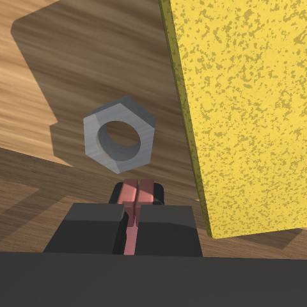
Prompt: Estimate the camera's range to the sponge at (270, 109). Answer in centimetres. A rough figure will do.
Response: 5 centimetres

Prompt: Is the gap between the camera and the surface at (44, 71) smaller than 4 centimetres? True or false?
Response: false

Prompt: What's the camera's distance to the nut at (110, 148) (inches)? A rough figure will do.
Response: 4 inches

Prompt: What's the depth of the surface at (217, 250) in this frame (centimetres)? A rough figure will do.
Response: 157 centimetres

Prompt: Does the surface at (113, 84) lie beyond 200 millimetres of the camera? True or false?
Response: false

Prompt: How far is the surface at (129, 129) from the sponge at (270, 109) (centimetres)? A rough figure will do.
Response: 7 centimetres

